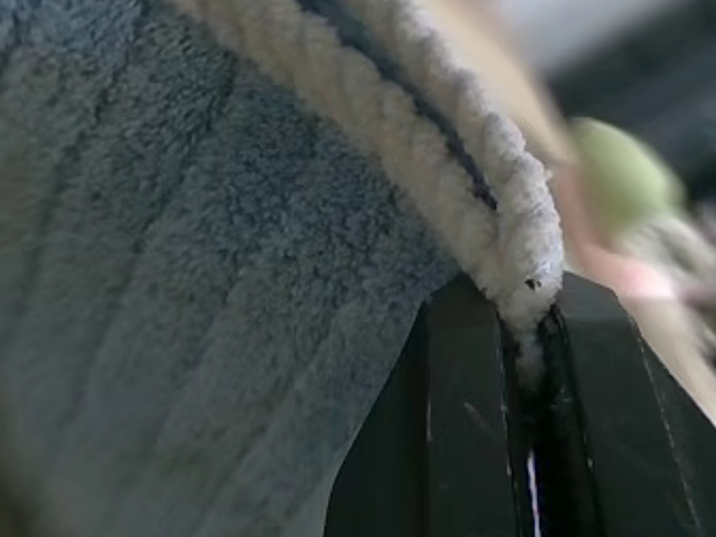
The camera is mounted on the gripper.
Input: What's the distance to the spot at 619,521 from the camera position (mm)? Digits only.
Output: 61
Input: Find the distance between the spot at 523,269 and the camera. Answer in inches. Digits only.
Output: 3.1
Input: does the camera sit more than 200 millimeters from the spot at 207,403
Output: no
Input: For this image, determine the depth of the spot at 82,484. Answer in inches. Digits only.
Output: 5.2
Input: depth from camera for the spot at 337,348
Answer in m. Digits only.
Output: 0.104
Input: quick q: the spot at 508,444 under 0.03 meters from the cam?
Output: no
